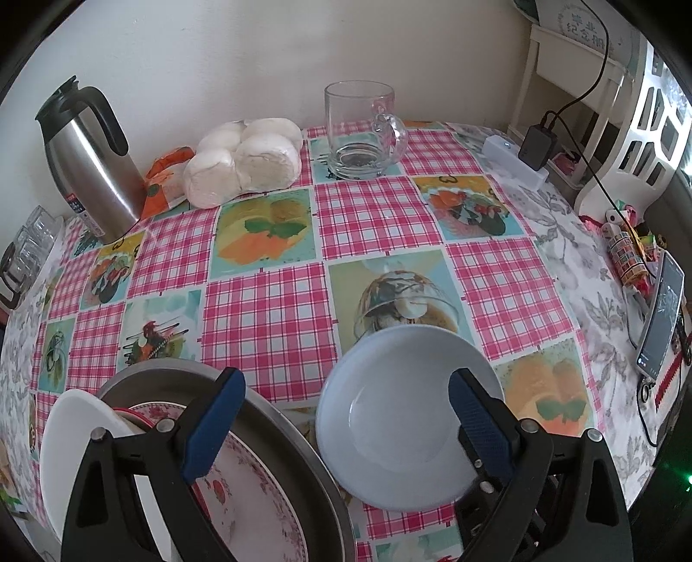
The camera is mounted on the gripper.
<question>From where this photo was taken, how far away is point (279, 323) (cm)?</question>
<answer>Looks like 22.2 centimeters.</answer>
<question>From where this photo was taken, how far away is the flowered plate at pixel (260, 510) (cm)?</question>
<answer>Looks like 12.3 centimeters.</answer>
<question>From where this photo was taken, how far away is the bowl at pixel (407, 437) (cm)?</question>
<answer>Looks like 15.2 centimeters.</answer>
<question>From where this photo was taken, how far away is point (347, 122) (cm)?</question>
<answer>Looks like 24.9 centimeters.</answer>
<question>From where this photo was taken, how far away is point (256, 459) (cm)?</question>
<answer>Looks like 12.1 centimeters.</answer>
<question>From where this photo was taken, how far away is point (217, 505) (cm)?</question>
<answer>Looks like 12.7 centimeters.</answer>
